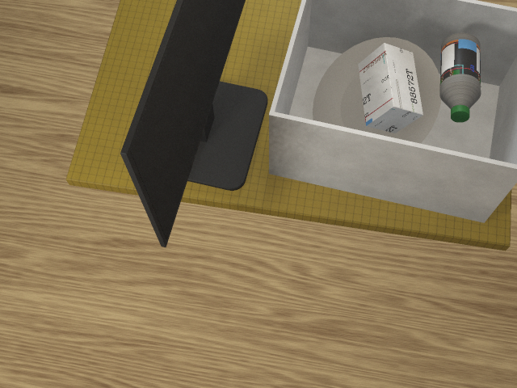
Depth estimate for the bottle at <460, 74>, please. approximately 3.7 ft
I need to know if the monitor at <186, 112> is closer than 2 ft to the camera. no
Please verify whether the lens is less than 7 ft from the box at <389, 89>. yes
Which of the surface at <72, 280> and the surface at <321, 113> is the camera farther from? the surface at <72, 280>
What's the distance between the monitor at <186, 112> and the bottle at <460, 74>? approximately 1.5 ft
